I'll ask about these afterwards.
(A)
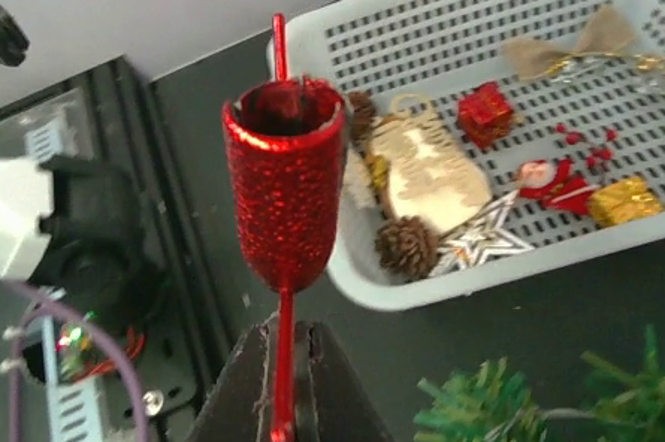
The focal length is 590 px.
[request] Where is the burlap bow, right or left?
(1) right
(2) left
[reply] 1
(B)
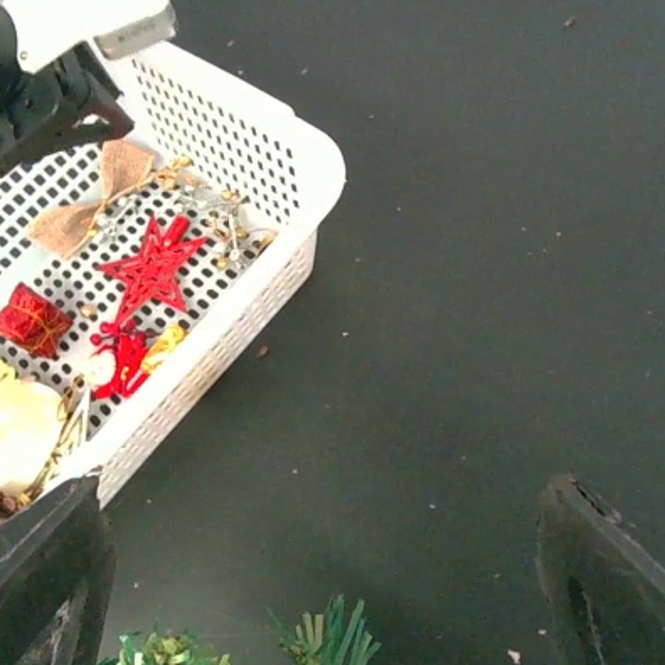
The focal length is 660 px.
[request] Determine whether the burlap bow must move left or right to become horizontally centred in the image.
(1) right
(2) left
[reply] 1
